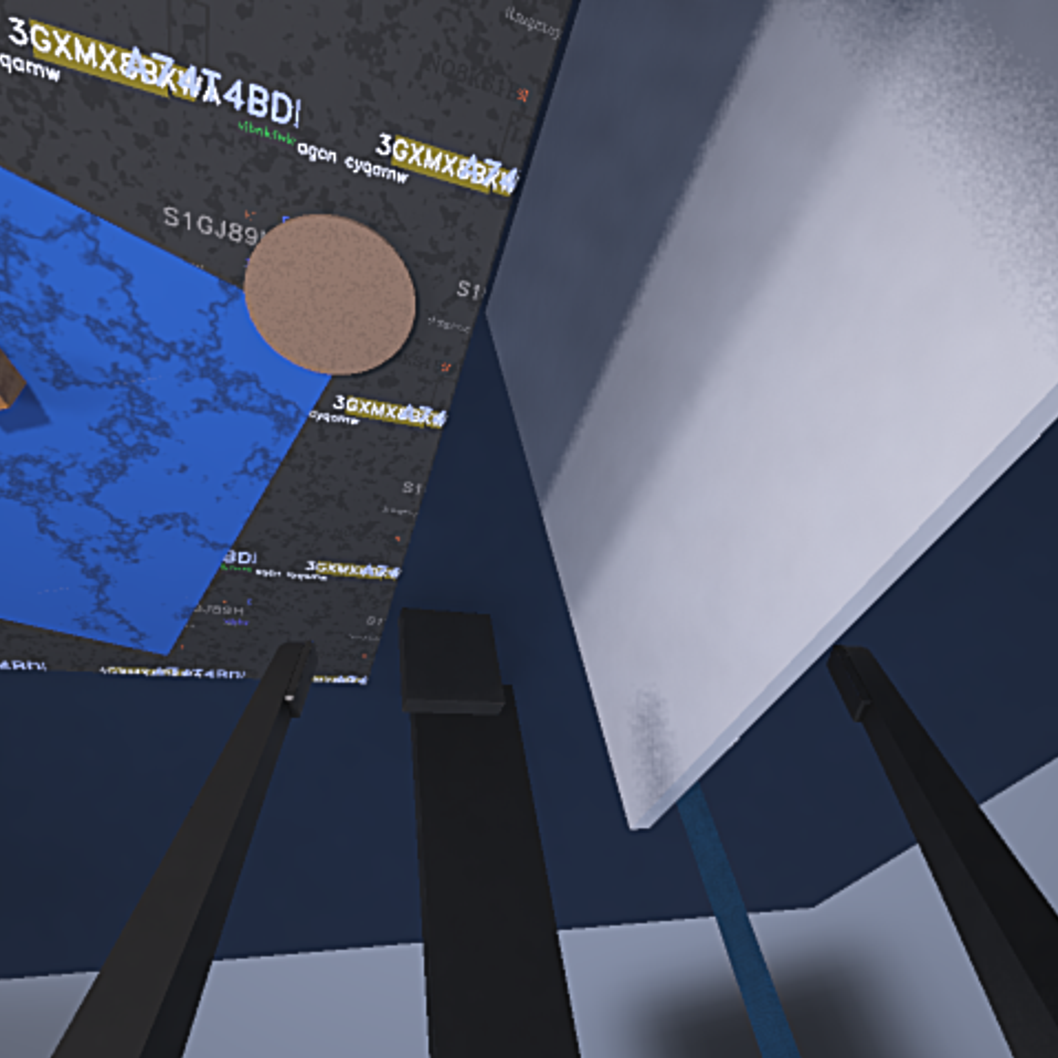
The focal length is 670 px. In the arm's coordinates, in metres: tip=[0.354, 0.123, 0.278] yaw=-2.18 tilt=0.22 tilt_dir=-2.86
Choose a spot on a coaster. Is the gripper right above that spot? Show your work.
Coaster: at (330, 294)
Going straight down, the gripper lands at: (444, 178)
Error right in the image ~ -0.069 m
Error up in the image ~ -0.055 m
Image right, in the arm's axes = (cos(yaw), sin(yaw)) = (cos(-2.18), sin(-2.18)) = (-0.572, -0.820)
Image up, in the arm's axes = (-sin(yaw), cos(yaw)) = (0.820, -0.572)
Move = error right * image right + error up * image up = -0.069 * (-0.572, -0.820) + (-0.055) * (0.820, -0.572) = (-0.006, 0.088) m
Goal = tip + move = (0.354, 0.123) + (-0.006, 0.088) = (0.348, 0.211) m
Length of the move = sqrt((-0.006)**2 + 0.088**2) = 0.088 m
Lined up (within 0.02 m)? 0.088 >= 0.02, so no
